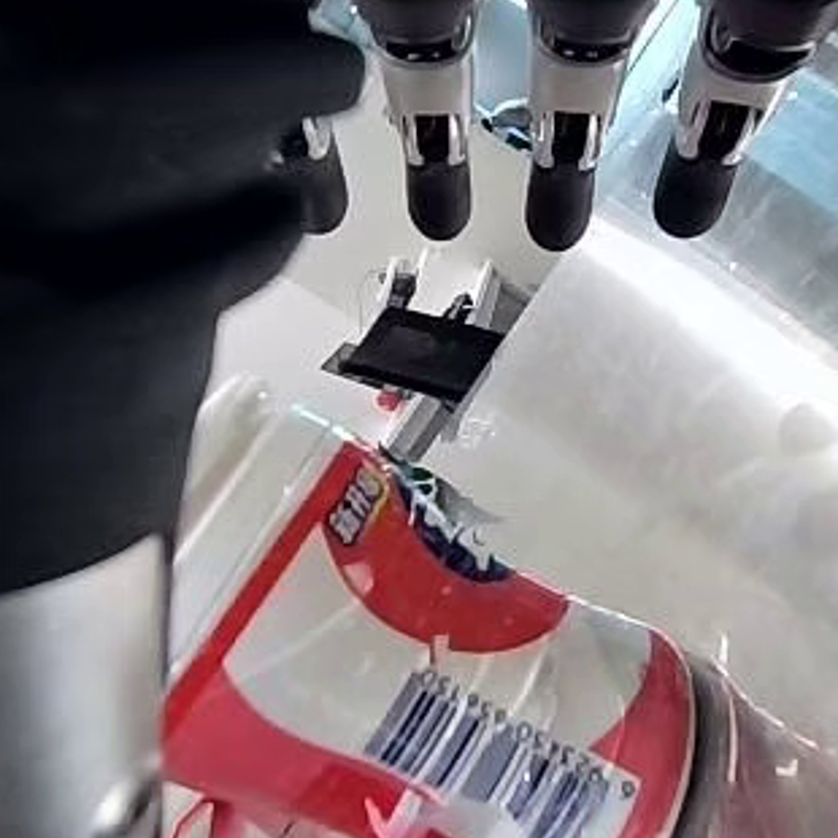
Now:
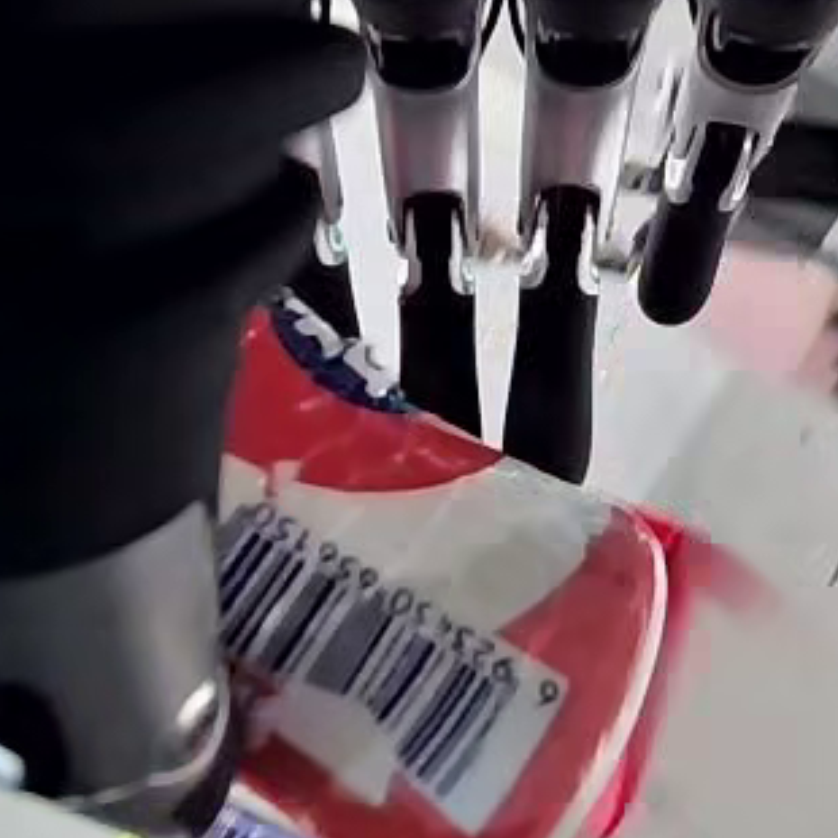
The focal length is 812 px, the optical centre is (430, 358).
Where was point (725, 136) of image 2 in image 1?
on the gripper
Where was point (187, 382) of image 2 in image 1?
on the gripper
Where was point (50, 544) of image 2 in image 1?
on the gripper
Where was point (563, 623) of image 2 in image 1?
moved
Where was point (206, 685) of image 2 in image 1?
on the gripper
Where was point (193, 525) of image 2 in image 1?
on the gripper
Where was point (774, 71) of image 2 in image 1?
on the gripper
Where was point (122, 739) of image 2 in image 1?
on the gripper
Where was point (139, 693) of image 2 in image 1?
on the gripper
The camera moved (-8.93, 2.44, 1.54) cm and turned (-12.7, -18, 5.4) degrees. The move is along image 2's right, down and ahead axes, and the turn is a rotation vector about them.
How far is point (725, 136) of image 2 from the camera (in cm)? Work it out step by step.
In image 1: it moves with the camera, so can't triangulate
Depth ≈ 14.4 cm
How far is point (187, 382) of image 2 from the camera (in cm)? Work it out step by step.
In image 1: it moves with the camera, so can't triangulate
Depth ≈ 6.1 cm
